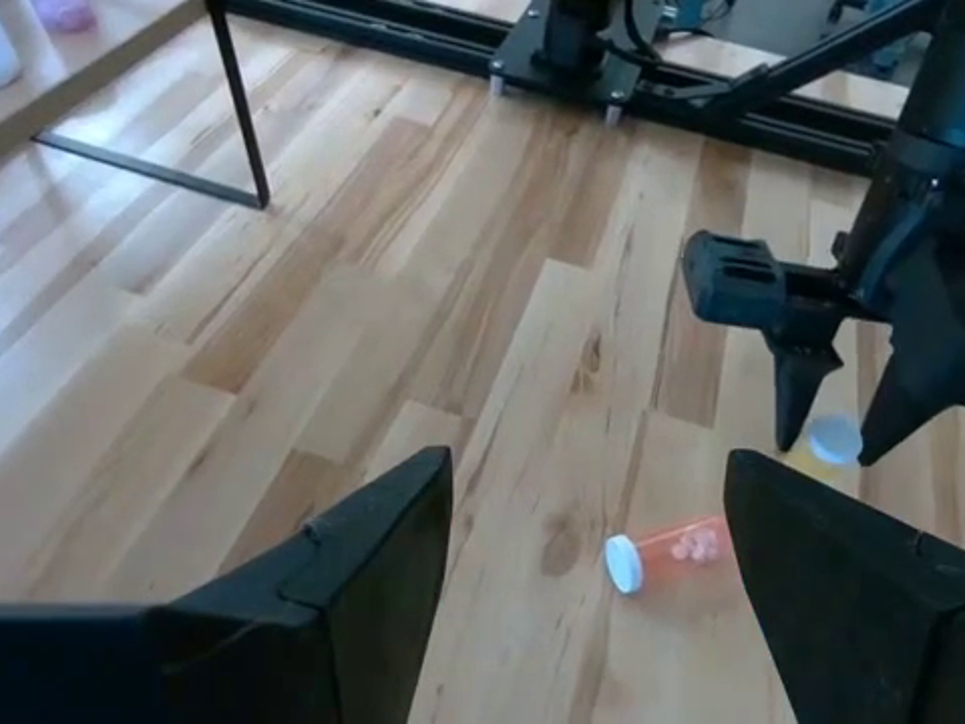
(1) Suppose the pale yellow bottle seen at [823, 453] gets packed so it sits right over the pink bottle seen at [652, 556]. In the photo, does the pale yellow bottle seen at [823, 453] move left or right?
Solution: Left
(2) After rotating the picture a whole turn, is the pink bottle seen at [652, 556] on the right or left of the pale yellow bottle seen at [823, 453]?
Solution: Left
